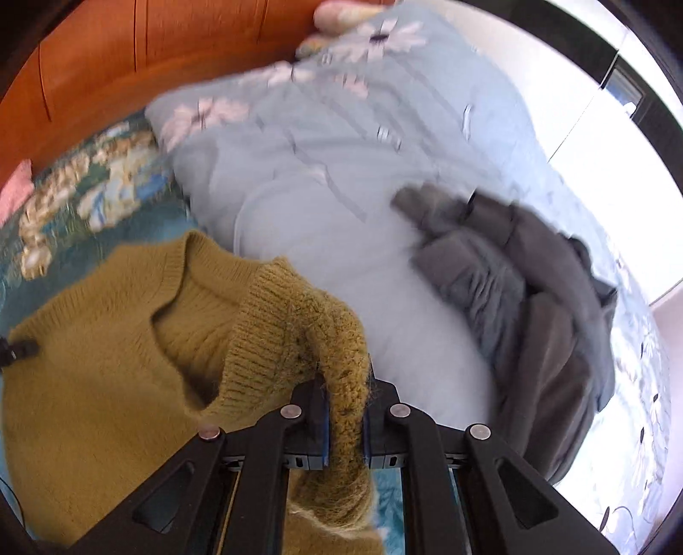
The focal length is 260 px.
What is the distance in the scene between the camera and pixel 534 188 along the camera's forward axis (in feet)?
1.78

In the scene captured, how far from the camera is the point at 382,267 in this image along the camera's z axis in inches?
10.21

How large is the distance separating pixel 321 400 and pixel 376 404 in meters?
0.02

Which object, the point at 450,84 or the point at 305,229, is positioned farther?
the point at 450,84

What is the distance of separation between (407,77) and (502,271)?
1.605 ft

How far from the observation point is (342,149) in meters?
0.34

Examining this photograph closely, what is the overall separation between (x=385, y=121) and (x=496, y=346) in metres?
0.44

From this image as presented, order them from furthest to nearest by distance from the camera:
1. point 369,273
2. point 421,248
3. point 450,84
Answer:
1. point 450,84
2. point 421,248
3. point 369,273

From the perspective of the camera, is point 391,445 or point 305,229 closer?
point 391,445

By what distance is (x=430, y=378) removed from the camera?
0.21 meters

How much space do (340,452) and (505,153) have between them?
758 millimetres

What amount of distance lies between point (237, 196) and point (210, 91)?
1.088 feet

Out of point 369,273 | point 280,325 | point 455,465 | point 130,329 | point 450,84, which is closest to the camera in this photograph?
point 455,465

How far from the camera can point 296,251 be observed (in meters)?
0.24

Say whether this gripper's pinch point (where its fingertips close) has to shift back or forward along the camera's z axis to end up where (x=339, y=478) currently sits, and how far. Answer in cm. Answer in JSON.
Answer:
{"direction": "back", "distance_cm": 4.7}

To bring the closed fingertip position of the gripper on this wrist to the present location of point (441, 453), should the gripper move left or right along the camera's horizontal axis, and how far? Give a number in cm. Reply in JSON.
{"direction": "right", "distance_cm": 2.6}

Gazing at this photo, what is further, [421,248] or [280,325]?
[421,248]

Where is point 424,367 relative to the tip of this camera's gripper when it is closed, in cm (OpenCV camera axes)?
(7.1, 2.7, 8.4)

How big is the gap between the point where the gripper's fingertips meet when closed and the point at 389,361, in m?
0.10

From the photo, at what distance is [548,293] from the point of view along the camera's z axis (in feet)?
0.68

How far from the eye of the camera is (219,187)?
258 mm

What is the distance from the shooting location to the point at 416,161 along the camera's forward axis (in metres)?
0.38

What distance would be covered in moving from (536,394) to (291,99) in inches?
21.19

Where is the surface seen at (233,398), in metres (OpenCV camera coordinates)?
(-0.058, 0.056, 0.124)

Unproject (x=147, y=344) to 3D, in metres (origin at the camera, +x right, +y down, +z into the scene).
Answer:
(-0.150, 0.039, 0.161)

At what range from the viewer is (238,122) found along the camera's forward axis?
28.6 centimetres

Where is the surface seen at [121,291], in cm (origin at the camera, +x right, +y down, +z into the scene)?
(-19.7, -0.2, 17.4)
